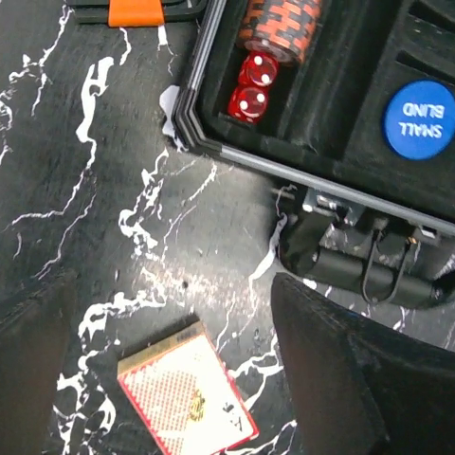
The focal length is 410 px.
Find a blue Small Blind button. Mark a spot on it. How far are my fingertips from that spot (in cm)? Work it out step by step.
Where the fingertips would meet: pixel (170, 280), depth ≈ 14.9 cm
Blue Small Blind button: pixel (420, 120), depth ≈ 25.7 cm
Forward = object depth - fingertip depth = 25.7 - 14.9 = 10.8 cm
Right of the fingertips ≈ 15.6 cm
Down from the fingertips ≈ -8.8 cm
Straight-line distance = √(forward² + right² + down²) = √(10.8² + 15.6² + (-8.8)²) = 20.9 cm
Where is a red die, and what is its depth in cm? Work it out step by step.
Pixel: (259, 68)
Opposite edges: (242, 67), (276, 72)
Size in pixels = √((276 - 242)² + (72 - 67)²) = 34 px
Real size ≈ 2.0 cm
Depth = focal length · real size / size in pixels = 410 · 2.0 / 34 = 24.1 cm
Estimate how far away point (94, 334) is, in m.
0.28
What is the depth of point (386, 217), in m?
0.26
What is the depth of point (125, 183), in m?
0.26
